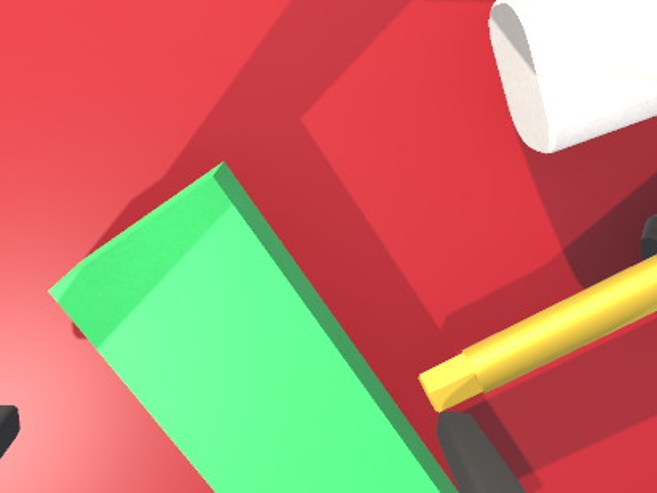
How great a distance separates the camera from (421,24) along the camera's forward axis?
11.9 cm

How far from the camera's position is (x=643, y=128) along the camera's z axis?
127mm

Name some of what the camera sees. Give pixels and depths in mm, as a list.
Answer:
- plug (606,43): 103 mm
- block (281,417): 117 mm

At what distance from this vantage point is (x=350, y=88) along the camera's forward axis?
121 mm

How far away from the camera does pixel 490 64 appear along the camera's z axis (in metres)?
0.122

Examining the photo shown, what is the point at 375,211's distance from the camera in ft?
0.420

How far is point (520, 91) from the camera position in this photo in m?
0.114

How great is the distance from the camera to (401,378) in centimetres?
13.8

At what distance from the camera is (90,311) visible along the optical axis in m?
0.109
